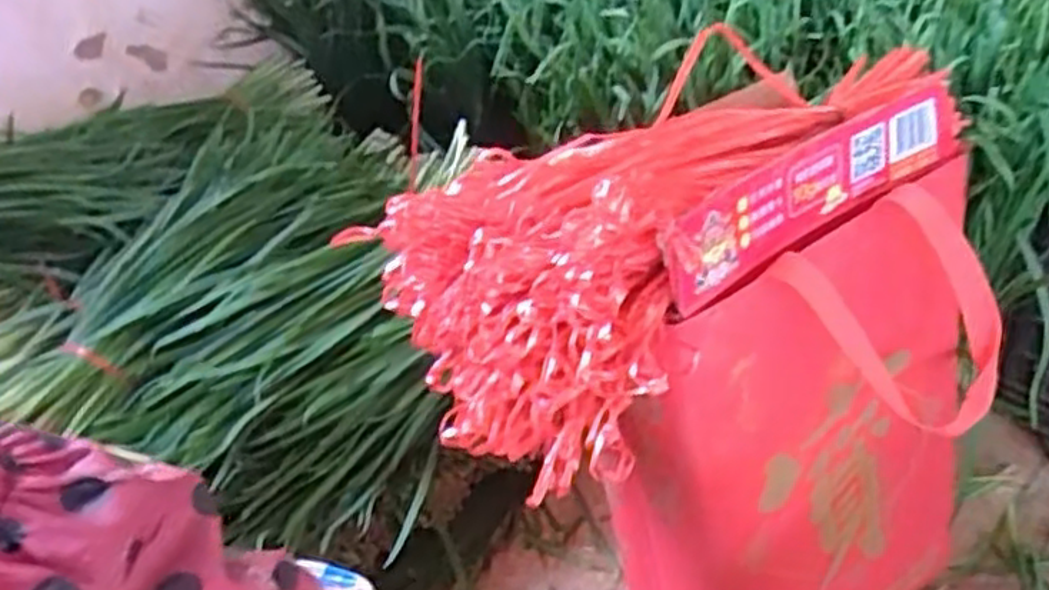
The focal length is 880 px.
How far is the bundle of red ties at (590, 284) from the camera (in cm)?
59.3
